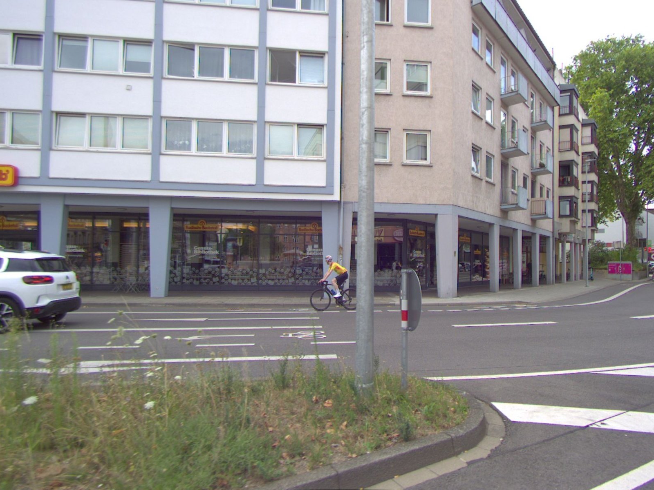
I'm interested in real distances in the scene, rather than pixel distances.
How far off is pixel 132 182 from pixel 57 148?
2.92 m

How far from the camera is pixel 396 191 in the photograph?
1636 cm

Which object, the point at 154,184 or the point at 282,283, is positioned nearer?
the point at 154,184

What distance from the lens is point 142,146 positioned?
15613mm

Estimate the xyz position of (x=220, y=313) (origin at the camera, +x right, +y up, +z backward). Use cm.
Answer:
(-283, -176, -1084)

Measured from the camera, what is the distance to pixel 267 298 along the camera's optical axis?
48.1 feet

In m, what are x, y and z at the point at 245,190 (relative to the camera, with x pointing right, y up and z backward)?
(-3.11, 2.01, -15.65)

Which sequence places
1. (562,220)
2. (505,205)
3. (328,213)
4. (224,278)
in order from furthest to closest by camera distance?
(562,220) → (505,205) → (224,278) → (328,213)

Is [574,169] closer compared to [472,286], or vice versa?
[472,286]

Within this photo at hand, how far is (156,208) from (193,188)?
5.48ft

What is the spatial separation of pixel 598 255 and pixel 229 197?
49.9 meters

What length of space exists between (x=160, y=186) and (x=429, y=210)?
1056 centimetres

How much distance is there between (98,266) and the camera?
31.4 ft

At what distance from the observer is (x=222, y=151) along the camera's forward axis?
15.8 metres

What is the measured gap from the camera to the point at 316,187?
1573cm

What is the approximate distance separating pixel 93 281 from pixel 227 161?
769 cm

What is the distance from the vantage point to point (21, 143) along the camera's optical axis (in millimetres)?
15403

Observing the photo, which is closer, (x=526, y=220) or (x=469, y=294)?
(x=469, y=294)

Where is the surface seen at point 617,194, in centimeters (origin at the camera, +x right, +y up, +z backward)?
(3836, 637, -5132)

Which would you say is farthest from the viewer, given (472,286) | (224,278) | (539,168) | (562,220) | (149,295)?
(562,220)

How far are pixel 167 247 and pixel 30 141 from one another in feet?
19.7

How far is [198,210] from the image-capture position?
61.9 ft

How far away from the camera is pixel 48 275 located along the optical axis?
8.57 meters
